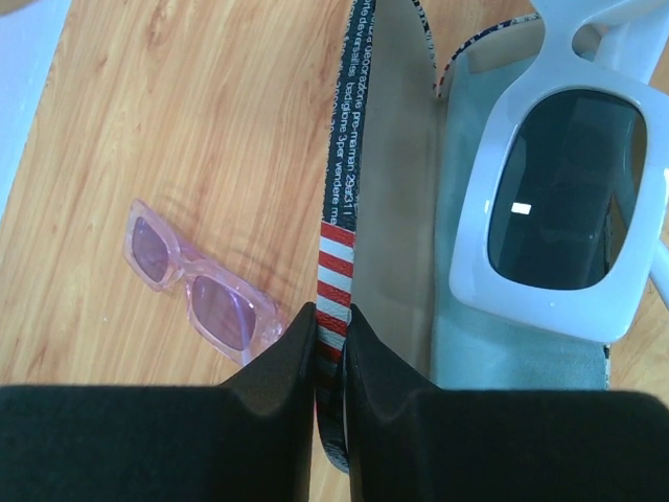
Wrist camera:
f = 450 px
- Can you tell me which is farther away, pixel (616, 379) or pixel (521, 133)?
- Pixel (616, 379).
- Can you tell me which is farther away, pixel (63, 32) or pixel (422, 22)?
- Pixel (63, 32).
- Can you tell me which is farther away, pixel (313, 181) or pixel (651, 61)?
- Pixel (313, 181).
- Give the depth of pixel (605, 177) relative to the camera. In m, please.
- 0.111m.
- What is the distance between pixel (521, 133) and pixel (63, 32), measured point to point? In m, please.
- 0.482m.
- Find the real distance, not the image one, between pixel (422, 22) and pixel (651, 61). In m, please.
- 0.073m.
